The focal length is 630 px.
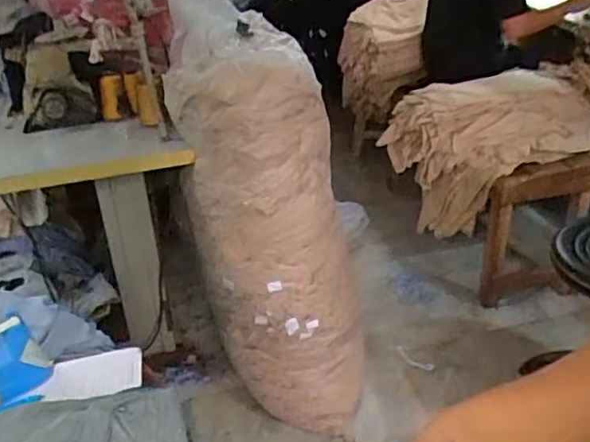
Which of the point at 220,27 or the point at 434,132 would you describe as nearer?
the point at 220,27

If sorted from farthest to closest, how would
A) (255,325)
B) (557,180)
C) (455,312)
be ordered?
(455,312)
(557,180)
(255,325)

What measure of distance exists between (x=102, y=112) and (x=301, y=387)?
0.878 metres

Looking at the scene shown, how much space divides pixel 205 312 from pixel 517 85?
3.843 ft

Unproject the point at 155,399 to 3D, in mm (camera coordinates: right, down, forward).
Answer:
(-102, 131, 459)

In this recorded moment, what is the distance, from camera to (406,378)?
1838 mm

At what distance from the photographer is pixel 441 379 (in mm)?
1871

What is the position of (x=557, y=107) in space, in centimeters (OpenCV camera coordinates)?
(74.2, -32.1, 182.4)

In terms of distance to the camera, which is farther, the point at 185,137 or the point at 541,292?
the point at 541,292

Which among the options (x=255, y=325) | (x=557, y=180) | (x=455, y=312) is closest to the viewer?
(x=255, y=325)

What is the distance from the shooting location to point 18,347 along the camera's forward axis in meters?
0.654

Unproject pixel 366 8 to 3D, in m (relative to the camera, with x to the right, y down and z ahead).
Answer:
(0.254, -0.758, 2.260)

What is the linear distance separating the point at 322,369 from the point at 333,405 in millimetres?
135

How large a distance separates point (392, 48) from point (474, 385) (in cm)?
116.0

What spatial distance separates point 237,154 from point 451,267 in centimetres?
108.5

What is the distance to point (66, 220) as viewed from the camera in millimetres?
2039

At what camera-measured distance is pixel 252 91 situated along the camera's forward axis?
4.175 feet

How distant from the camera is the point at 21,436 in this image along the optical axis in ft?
1.405

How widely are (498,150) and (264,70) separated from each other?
0.782 metres

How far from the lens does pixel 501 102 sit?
1.797 metres

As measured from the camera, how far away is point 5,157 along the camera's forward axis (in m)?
1.496

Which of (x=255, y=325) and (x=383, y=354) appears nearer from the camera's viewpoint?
(x=255, y=325)

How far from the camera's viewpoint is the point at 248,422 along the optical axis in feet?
5.662
